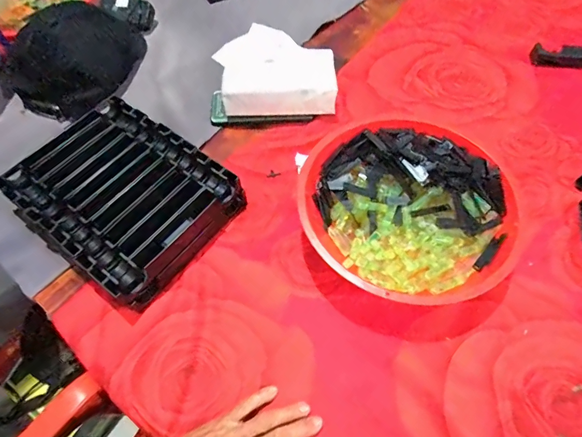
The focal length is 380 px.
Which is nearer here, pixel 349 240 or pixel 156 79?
pixel 349 240

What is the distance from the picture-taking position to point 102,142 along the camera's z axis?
52.3 cm

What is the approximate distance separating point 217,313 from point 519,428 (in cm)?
33.3

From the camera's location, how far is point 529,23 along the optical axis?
708mm

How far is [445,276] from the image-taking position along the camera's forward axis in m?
0.428

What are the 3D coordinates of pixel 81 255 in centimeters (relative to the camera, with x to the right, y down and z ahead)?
(-23.9, 4.2, 43.7)

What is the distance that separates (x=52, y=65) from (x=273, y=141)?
41.6cm

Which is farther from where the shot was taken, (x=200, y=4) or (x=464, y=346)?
(x=200, y=4)

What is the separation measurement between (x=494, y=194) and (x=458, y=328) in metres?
0.159

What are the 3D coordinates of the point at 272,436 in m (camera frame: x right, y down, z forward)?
(-0.017, 0.205, 0.362)

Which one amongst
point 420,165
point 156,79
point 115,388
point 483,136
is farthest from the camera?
point 156,79

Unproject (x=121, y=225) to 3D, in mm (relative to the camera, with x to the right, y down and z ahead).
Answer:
(-199, 8, 451)

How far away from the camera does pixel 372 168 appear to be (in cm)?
47.7

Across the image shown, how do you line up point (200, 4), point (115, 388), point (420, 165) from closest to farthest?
point (115, 388)
point (420, 165)
point (200, 4)

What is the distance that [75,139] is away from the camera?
20.88 inches

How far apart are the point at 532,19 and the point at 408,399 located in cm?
72.2

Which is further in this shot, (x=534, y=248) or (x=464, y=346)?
(x=534, y=248)

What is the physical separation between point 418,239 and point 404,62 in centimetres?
35.8

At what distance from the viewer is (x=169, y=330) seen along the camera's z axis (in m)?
0.441

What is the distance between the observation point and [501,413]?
390 mm

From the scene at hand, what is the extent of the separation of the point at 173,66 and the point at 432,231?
1.782 ft

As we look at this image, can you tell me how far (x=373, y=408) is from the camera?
390mm

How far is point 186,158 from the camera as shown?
1.664 ft
